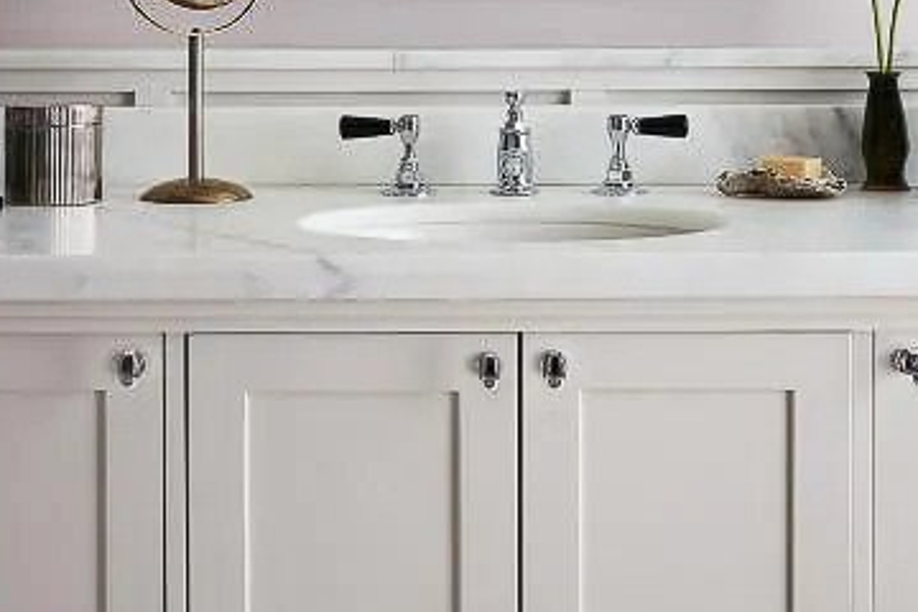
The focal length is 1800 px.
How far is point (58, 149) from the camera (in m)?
1.933
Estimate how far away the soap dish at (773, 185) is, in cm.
200.2
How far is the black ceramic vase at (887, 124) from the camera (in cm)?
207.4
